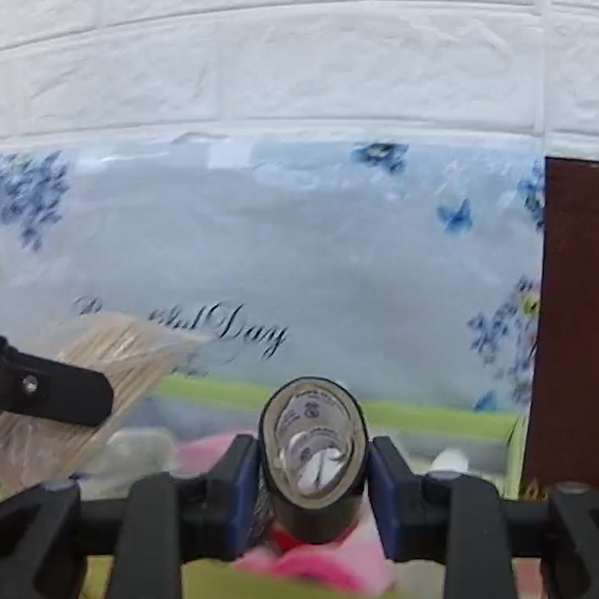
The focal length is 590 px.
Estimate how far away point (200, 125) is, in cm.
37.2
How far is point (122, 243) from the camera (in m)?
0.388
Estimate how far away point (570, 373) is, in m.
0.321
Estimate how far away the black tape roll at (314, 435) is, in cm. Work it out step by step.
True size ≈ 4.2 cm
Edge pixels: (313, 377), (313, 543)
Size in pixels = 543 − 377 = 166 px
Distance from the camera = focal length × true size / size in pixels = 590 × 4.2 / 166 = 14.9 cm
